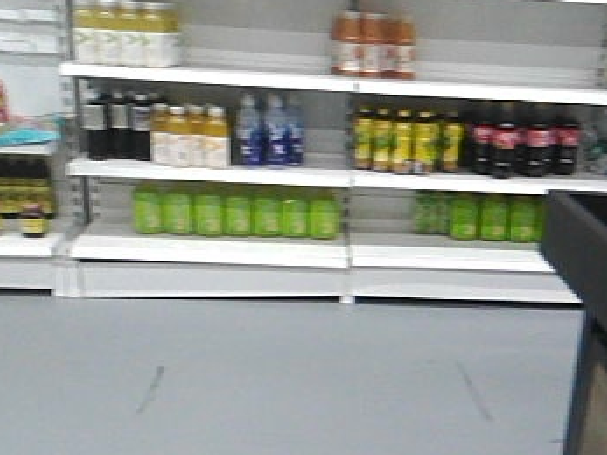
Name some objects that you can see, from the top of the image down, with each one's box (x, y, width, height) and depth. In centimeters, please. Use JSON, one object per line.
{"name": "white store shelf", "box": [59, 61, 296, 32], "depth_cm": 274.7}
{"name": "dark soda bottle", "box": [490, 103, 30, 75], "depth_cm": 291.4}
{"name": "dark soda bottle", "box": [472, 103, 23, 72], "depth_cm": 295.2}
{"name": "yellow bottle", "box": [166, 105, 25, 63], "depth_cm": 276.4}
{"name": "yellow bottle", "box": [203, 107, 26, 61], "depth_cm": 279.9}
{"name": "white store shelf", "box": [68, 158, 284, 31], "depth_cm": 279.1}
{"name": "green bottle", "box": [133, 184, 30, 50], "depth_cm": 294.1}
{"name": "green bottle", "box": [310, 189, 31, 51], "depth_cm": 301.7}
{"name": "green bottle", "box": [224, 189, 28, 47], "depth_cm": 298.5}
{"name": "green bottle", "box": [450, 192, 29, 48], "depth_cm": 313.3}
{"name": "green bottle", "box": [479, 194, 30, 48], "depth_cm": 312.1}
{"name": "small glass jar", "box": [19, 203, 30, 35], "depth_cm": 287.8}

